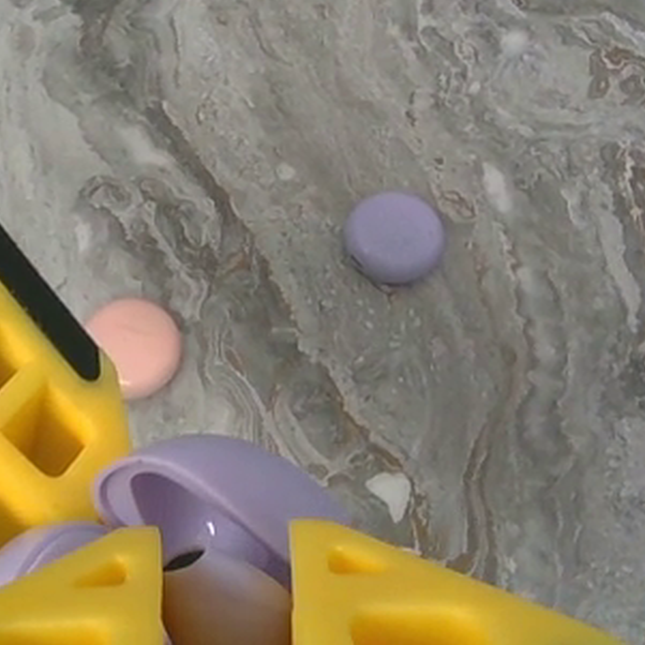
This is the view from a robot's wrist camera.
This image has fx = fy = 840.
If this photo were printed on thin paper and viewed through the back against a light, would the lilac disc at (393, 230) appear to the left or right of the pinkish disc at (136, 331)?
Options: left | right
left
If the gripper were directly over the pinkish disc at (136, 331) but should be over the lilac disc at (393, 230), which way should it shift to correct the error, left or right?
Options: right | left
right
